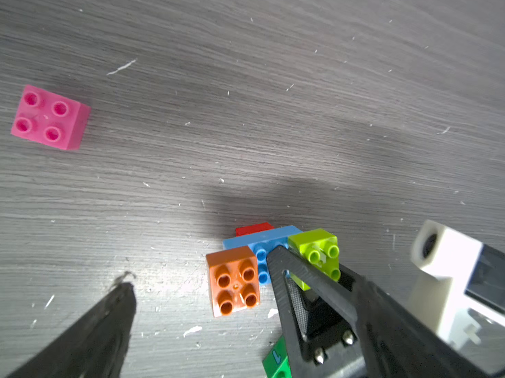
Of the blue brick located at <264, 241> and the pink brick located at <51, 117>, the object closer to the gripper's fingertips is the blue brick.
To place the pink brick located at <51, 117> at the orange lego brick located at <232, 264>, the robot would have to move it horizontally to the right in the image.
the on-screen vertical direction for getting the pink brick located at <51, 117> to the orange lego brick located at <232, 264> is down
